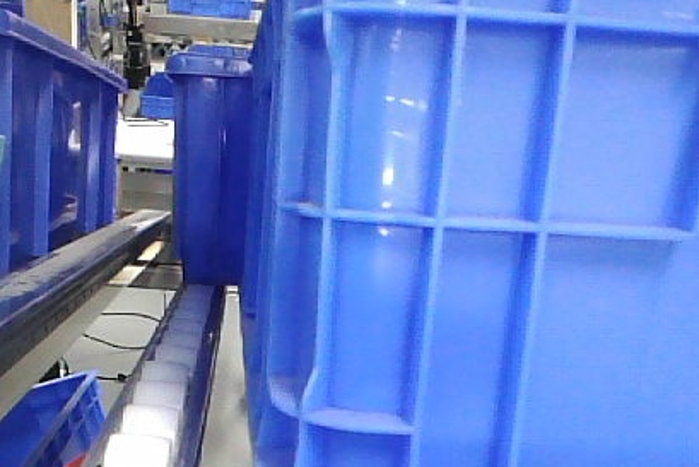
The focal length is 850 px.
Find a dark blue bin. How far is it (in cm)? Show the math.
Location: (212, 88)
Opposite edges: (209, 57), (209, 283)
Size in pixels = 283 - 57 = 226 px
True size: about 16.5 cm
Distance from the camera = focal length * true size / size in pixels = 850 * 16.5 / 226 = 62.1 cm
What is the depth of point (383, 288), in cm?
23.6
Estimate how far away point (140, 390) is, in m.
0.399
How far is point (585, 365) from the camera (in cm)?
24.4
